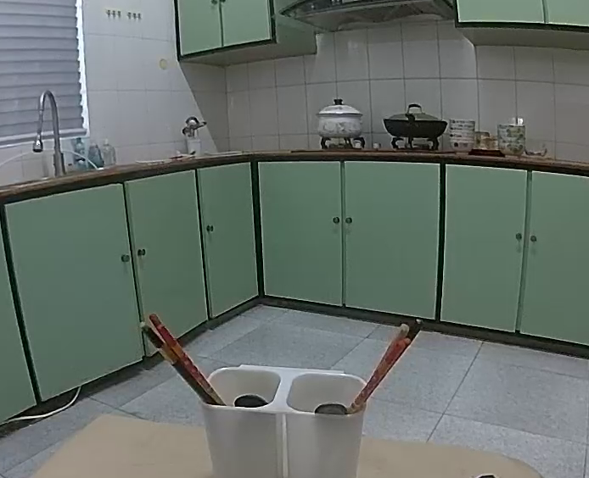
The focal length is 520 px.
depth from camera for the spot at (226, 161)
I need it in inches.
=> 94.4 in
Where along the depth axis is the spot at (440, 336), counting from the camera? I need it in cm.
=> 220.5 cm
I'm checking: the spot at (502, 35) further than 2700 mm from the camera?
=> no
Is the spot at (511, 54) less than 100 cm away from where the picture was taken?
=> no
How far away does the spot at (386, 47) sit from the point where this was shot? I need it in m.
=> 2.665 m
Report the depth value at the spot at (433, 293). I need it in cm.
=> 223.7 cm
